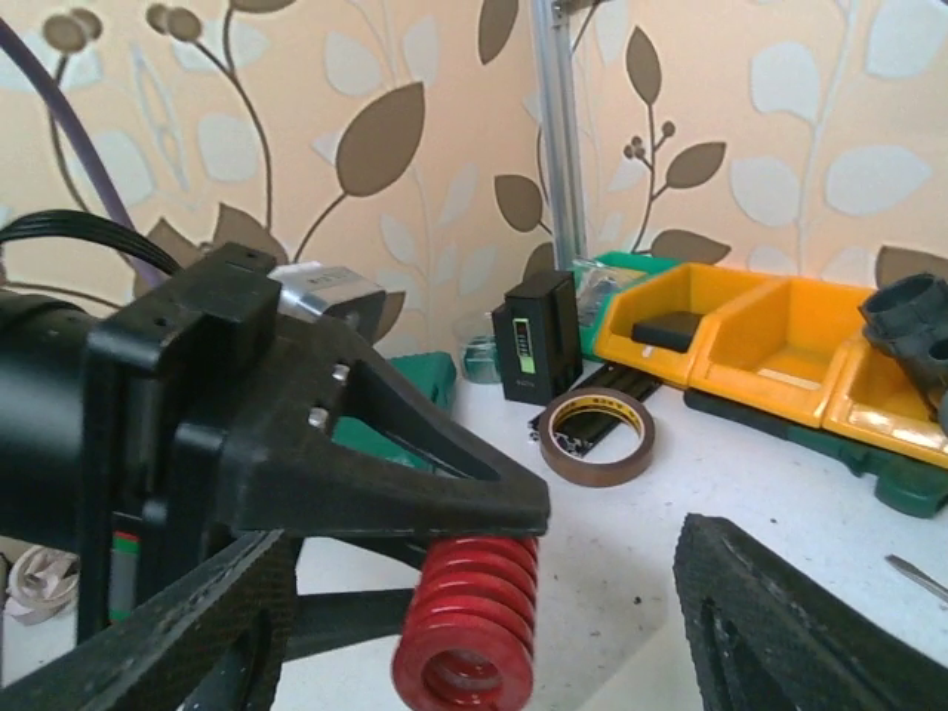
Seen from the gripper's frame, the fingertips reach the spring by moving zero centimetres left, four centimetres down and one centimetre forward.
